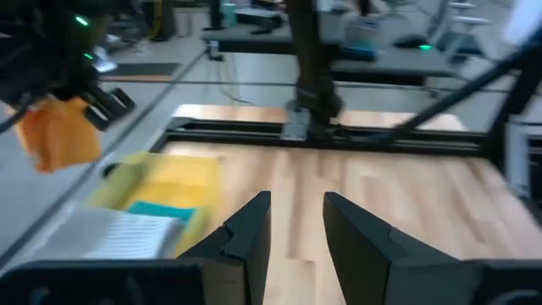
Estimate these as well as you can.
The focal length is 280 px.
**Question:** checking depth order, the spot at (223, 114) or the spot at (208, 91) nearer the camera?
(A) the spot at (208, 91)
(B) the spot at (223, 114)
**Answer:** (B) the spot at (223, 114)

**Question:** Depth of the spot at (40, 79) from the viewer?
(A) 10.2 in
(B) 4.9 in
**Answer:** (A) 10.2 in

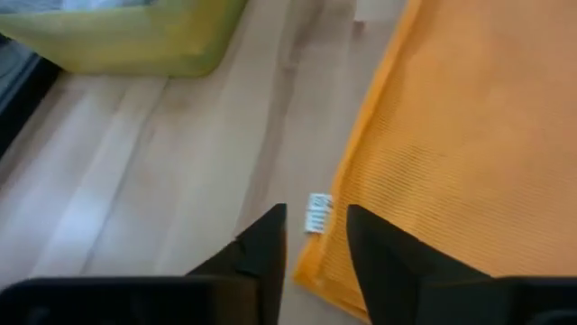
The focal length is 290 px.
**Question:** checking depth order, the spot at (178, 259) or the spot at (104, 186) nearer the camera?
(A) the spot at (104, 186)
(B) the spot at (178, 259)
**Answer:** (B) the spot at (178, 259)

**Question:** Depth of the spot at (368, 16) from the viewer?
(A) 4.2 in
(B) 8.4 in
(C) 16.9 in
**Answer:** (B) 8.4 in

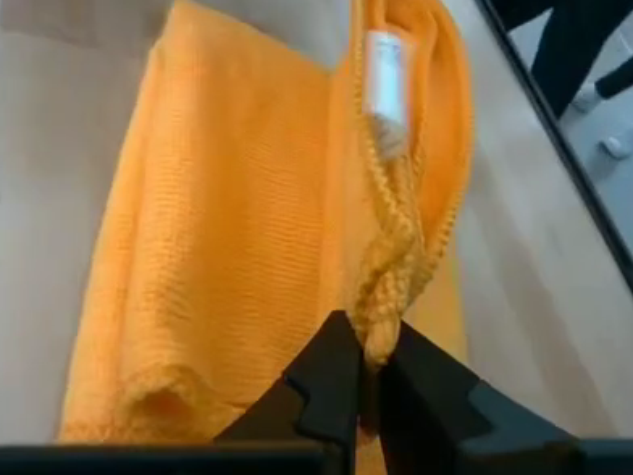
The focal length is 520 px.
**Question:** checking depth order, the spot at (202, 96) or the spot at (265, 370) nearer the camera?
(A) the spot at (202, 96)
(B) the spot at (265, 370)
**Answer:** (B) the spot at (265, 370)

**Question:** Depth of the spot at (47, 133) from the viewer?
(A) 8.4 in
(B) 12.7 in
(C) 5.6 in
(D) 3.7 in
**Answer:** (C) 5.6 in

